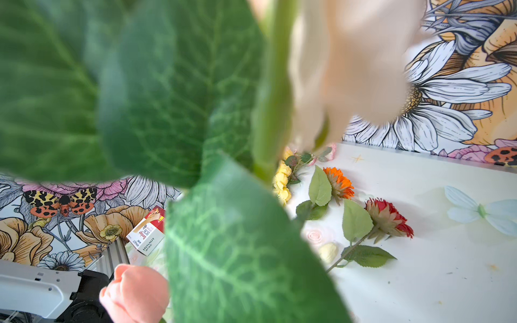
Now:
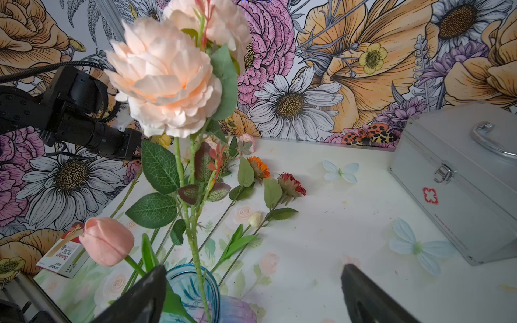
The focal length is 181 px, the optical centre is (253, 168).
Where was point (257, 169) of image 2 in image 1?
[336, 186]
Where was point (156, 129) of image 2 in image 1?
moved
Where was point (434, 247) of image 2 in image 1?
out of view
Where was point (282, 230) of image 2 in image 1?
[367, 280]
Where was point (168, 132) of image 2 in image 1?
moved
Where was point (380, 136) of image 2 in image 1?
out of view
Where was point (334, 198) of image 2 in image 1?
[468, 255]
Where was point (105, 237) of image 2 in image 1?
[125, 304]
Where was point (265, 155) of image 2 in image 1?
[347, 165]
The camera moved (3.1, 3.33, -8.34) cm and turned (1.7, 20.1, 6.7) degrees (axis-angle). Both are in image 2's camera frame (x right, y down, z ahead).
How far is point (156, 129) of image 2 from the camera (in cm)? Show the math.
Same point in image 1: it moved, so can't triangulate
Depth by eye ~ 12.9 cm
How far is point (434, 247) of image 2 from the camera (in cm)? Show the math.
Same point in image 1: out of view, so can't triangulate
Depth by eye ~ 36.9 cm
